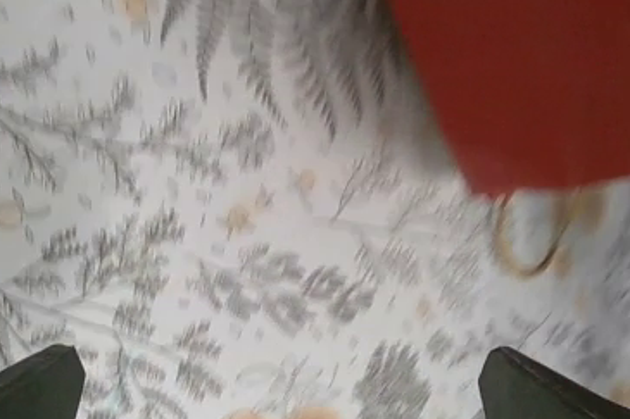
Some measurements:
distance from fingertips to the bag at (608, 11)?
0.155 m.
